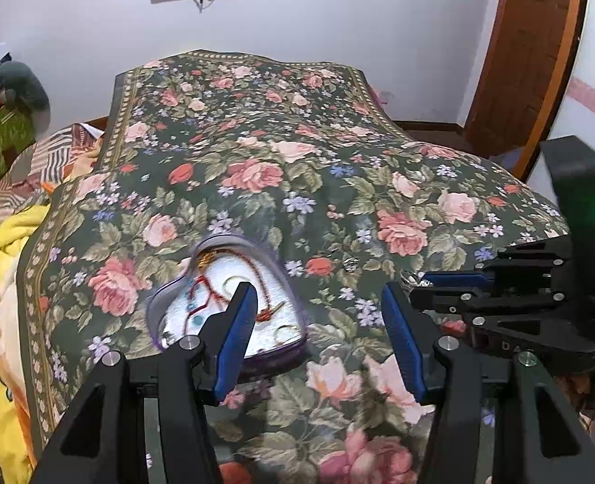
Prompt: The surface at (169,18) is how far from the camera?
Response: 93.9 cm

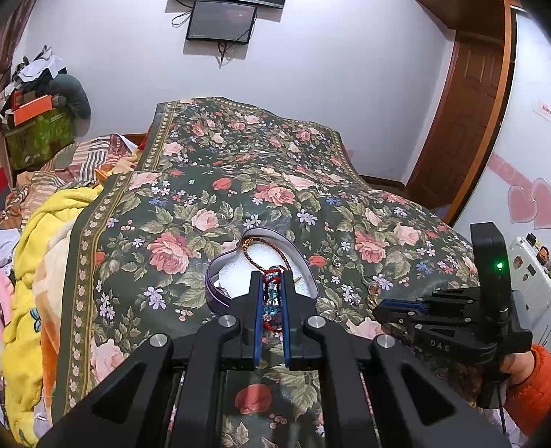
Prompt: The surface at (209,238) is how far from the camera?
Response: 25.0 cm

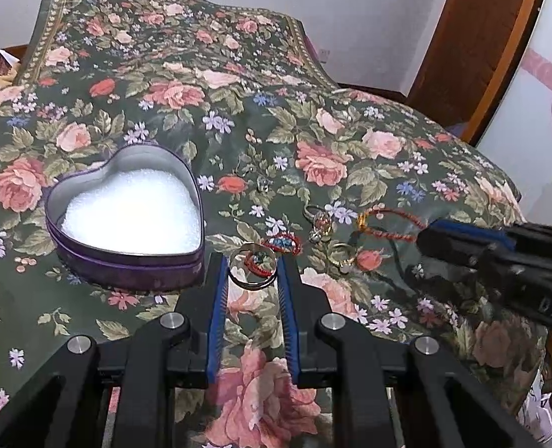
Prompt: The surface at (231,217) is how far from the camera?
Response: 22.0 cm

